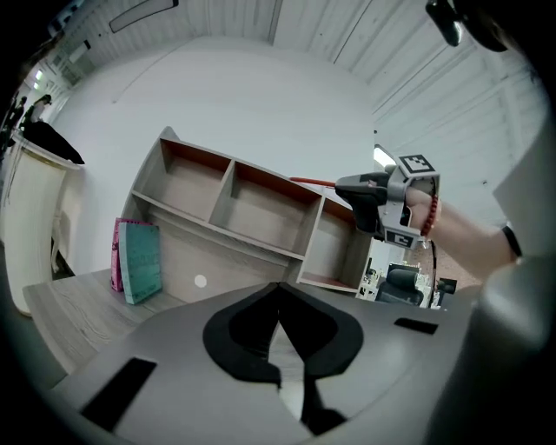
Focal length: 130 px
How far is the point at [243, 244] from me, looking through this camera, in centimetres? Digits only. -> 46.3
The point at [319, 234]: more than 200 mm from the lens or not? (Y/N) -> Y.
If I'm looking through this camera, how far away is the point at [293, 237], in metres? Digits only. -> 0.515
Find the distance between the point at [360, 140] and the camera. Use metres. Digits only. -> 0.653
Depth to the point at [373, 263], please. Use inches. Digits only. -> 142.8
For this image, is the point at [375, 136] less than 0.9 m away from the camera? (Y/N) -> N.
